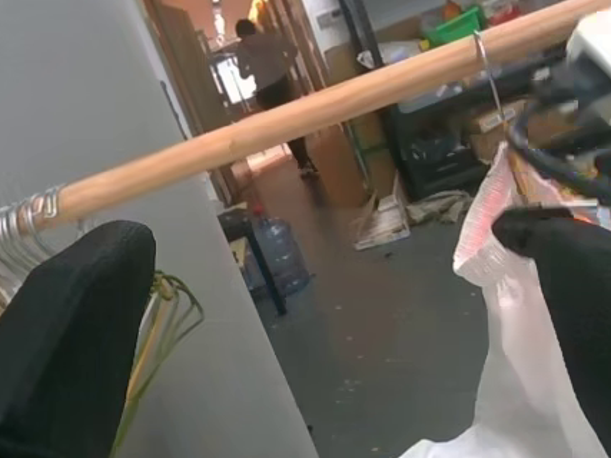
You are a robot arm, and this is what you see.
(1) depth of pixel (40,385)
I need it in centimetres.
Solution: 6.2
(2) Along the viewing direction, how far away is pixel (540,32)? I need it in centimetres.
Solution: 31.2
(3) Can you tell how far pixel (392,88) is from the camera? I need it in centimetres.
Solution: 32.7
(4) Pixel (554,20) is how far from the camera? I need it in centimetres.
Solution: 31.2
